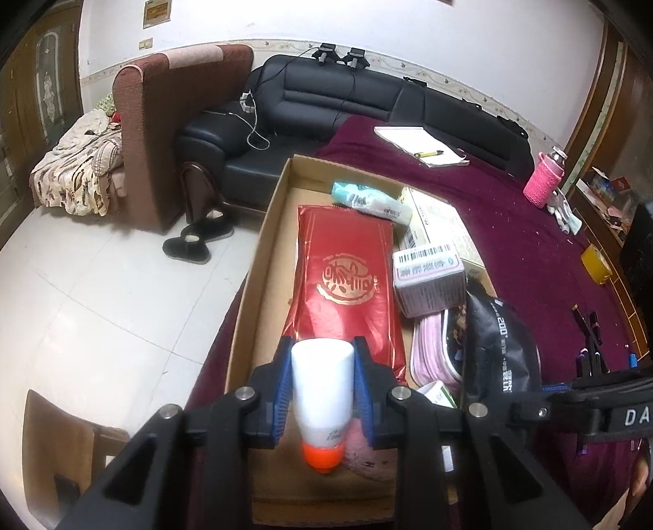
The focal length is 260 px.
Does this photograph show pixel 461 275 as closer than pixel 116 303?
Yes

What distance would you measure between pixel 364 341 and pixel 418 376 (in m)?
0.07

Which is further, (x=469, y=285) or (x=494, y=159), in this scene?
(x=494, y=159)

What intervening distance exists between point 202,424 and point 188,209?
1.45 meters

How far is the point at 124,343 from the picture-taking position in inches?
31.60

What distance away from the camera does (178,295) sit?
1.01m

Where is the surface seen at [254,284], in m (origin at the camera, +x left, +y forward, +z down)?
(0.047, 0.162, 0.012)

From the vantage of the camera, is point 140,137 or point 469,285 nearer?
point 469,285

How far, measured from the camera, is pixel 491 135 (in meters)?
1.22

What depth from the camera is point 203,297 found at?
1039mm

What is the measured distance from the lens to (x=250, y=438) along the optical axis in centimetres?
6.1

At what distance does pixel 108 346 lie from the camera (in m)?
0.77

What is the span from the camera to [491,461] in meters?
0.04

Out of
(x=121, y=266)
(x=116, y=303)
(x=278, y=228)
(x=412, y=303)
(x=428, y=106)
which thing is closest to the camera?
(x=412, y=303)

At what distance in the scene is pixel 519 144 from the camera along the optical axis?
1.20 metres

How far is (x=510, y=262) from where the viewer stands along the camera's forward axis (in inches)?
12.20

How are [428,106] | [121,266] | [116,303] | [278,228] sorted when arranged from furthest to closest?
[428,106]
[121,266]
[116,303]
[278,228]

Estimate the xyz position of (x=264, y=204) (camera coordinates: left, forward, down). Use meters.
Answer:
(0.287, 1.150, -0.284)

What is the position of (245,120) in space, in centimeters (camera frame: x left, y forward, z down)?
(42.2, 114.5, -76.9)

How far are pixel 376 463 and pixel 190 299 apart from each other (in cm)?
111.4

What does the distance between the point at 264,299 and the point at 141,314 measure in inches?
42.67

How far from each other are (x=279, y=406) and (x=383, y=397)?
35 mm

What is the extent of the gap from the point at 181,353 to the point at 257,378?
3.255 feet
